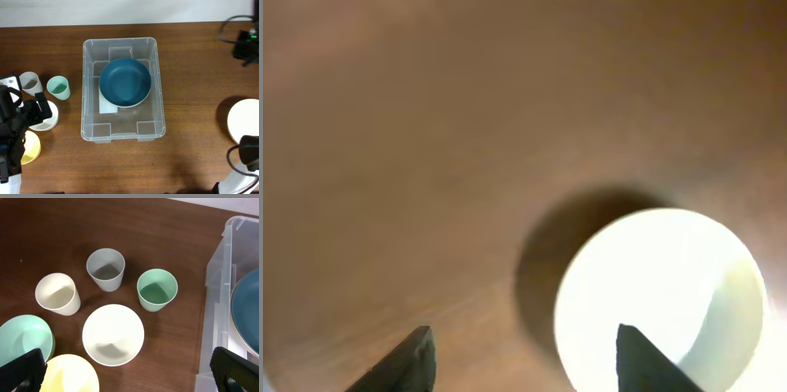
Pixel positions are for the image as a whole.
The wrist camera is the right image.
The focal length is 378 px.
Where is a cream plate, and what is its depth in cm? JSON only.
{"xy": [660, 313], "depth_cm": 39.1}
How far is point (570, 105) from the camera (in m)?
0.380
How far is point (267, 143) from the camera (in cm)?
36.0
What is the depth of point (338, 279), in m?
0.367
